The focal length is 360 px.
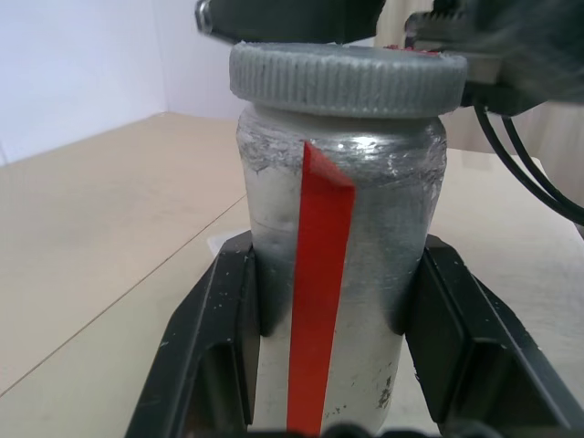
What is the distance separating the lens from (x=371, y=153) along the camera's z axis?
0.060 m

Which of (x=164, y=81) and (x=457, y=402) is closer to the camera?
(x=457, y=402)

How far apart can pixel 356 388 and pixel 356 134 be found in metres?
0.062

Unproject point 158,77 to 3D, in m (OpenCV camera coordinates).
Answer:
(-0.298, -0.322, 0.797)

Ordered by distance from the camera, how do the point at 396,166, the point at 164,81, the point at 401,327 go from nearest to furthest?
1. the point at 396,166
2. the point at 401,327
3. the point at 164,81

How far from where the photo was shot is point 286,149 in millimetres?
63

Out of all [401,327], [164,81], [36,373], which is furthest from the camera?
[164,81]

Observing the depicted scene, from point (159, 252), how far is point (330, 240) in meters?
0.304

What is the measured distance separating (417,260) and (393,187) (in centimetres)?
2.1

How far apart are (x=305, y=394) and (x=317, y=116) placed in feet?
0.208

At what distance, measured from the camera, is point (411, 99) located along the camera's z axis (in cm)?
5.9

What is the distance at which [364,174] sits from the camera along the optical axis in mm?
61

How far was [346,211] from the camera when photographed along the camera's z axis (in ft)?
0.207

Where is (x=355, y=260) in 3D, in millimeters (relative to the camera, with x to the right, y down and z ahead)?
(12, 7, 68)

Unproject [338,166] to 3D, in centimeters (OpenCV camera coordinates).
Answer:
(0.8, -0.9, 6.1)

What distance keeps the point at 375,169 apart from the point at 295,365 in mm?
48

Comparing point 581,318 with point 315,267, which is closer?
point 315,267

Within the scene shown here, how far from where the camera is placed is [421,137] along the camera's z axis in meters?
0.063

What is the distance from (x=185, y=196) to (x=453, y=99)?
0.407 metres

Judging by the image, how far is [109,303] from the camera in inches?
10.89

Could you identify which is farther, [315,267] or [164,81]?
[164,81]

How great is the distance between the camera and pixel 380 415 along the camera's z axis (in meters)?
0.100

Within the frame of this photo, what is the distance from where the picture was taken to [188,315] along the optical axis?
65 millimetres
